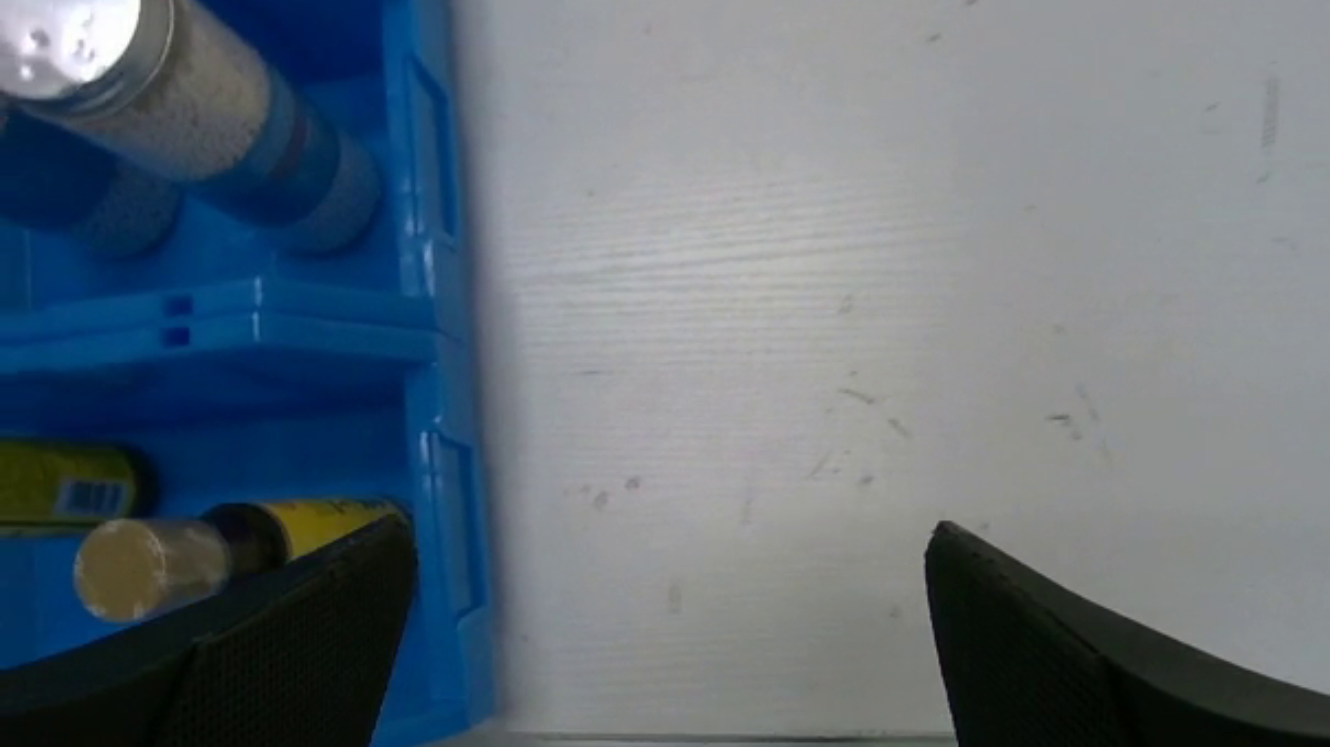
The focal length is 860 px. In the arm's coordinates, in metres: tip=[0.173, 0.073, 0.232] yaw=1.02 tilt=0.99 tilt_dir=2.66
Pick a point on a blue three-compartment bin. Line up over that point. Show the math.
Blue three-compartment bin: pixel (271, 376)
Going straight down, the gripper lands at: (744, 535)
Offset right in the picture ≈ -0.170 m
Offset up in the picture ≈ 0.057 m
Picture right, in the arm's axes = (cos(yaw), sin(yaw)) = (cos(1.02), sin(1.02)) = (0.523, 0.852)
Picture up, in the arm's axes = (-sin(yaw), cos(yaw)) = (-0.852, 0.523)
Move = offset right × picture right + offset up × picture up = -0.170 × (0.523, 0.852) + 0.057 × (-0.852, 0.523) = (-0.137, -0.115) m
Target = tip + move = (0.173, 0.073) + (-0.137, -0.115) = (0.036, -0.042) m
Length of the move = √((-0.137)² + (-0.115)²) = 0.179 m
Already lined up (within 0.02 m)? 0.179 ≥ 0.02, so no
